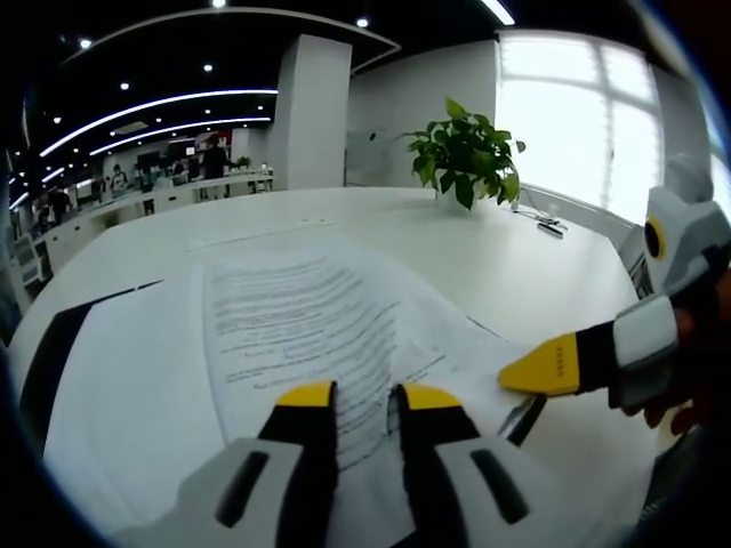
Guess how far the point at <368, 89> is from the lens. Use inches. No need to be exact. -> 116 in.
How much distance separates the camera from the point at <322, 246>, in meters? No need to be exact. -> 0.32 m.
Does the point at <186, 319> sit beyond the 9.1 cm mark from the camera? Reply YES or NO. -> YES.
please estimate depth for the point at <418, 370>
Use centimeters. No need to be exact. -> 13 cm.
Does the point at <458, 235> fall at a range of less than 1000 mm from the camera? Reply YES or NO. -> YES.
